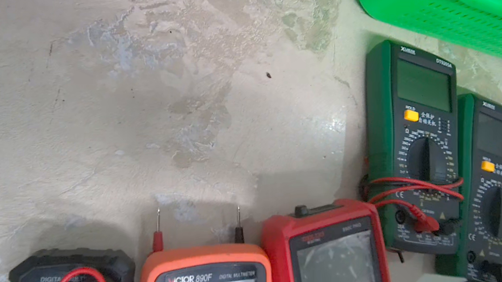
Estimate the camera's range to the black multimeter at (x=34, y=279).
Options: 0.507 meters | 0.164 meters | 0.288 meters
0.164 meters
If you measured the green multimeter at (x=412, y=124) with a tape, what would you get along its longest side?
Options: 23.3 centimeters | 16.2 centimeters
16.2 centimeters
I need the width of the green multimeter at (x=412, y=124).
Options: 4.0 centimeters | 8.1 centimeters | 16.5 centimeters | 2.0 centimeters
8.1 centimeters
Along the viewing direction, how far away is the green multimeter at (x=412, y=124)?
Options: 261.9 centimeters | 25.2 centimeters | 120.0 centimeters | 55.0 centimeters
25.2 centimeters
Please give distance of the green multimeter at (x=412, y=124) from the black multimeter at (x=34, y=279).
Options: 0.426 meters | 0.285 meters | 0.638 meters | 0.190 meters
0.285 meters
